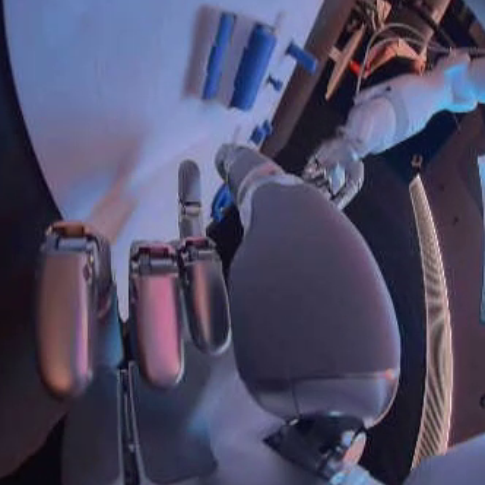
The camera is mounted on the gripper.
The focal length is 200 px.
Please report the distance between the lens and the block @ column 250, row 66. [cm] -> 14.0 cm
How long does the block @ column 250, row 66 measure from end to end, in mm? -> 63 mm
